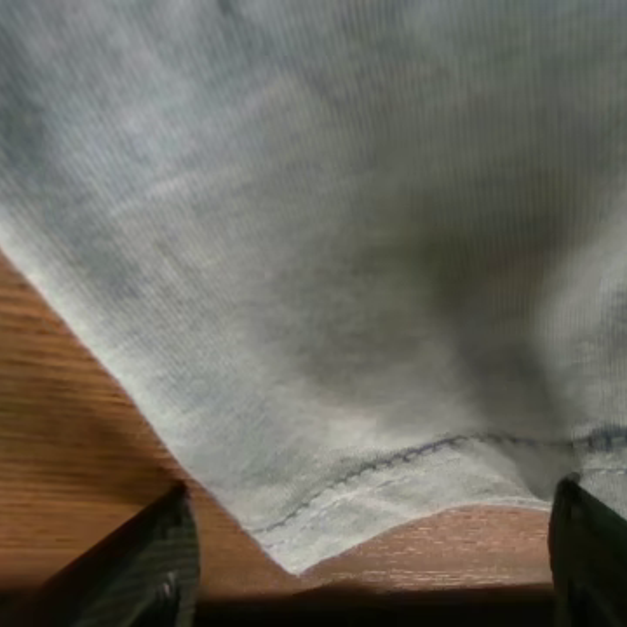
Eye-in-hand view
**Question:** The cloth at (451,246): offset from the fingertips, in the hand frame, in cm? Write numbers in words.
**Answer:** one centimetre to the right, five centimetres up and one centimetre back

